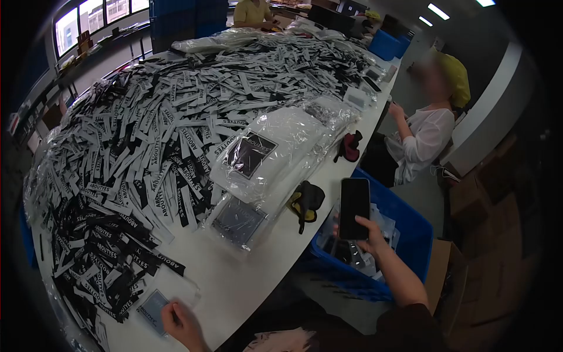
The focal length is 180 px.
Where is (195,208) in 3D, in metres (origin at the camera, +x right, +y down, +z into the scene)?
(-0.203, 0.081, 0.403)

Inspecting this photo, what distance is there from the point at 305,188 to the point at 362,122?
538mm

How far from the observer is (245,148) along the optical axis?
387 mm

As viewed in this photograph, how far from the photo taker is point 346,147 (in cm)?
60.1

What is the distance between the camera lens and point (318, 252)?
53.2 centimetres

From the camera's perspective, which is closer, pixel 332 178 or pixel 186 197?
pixel 186 197

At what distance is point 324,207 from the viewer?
482 millimetres

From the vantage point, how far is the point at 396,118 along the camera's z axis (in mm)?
713

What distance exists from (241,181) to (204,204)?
131 millimetres

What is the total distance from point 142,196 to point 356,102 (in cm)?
94.7

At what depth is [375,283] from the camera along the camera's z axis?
0.537 m

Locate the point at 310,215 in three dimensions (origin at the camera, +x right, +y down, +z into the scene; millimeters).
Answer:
(82, 103, 453)

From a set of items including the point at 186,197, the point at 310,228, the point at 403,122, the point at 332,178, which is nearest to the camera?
the point at 186,197

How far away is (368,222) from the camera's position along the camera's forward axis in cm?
37.0

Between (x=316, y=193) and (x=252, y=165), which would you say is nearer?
(x=252, y=165)

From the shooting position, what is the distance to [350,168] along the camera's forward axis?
59.1 cm

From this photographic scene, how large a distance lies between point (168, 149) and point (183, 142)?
0.061 metres

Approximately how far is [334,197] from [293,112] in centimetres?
27.2

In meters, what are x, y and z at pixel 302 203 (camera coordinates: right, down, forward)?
(0.058, 0.068, 0.427)

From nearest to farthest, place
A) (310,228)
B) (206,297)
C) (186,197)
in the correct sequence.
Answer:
(206,297) → (186,197) → (310,228)

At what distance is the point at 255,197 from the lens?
1.127 ft

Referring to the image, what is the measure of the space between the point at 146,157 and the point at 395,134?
1085mm

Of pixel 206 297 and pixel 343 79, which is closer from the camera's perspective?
pixel 206 297
